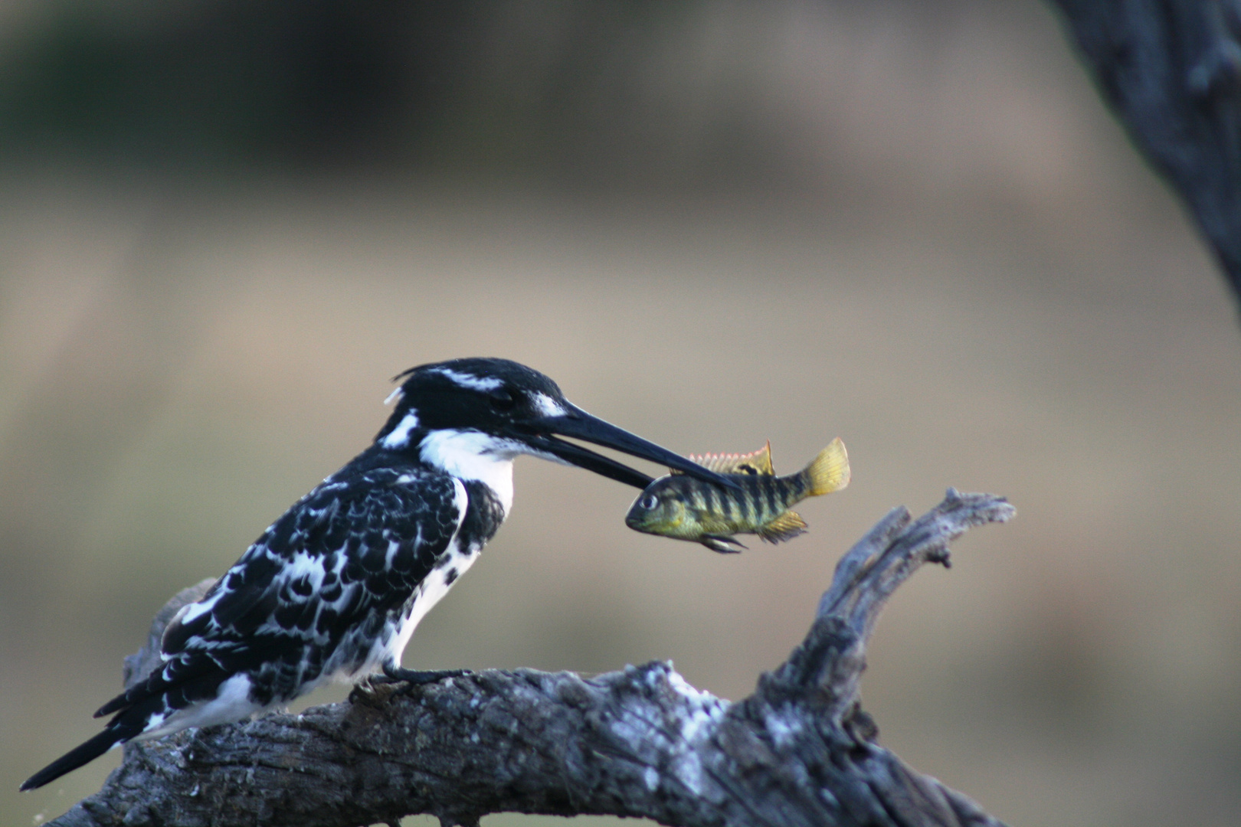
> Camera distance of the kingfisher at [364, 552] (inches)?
It's about 18.7 inches away.
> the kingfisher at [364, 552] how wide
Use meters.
About 0.069 meters, judging by the image.
